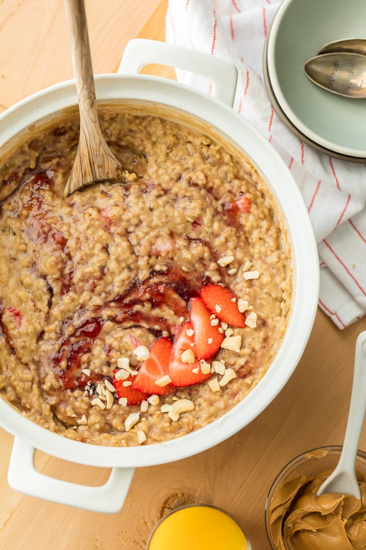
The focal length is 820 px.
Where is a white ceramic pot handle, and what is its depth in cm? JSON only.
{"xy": [65, 489], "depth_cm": 53.1}
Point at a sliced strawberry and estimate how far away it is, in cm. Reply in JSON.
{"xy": [180, 367], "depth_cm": 56.5}
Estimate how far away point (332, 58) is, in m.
0.60
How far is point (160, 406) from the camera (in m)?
0.57
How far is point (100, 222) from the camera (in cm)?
56.0
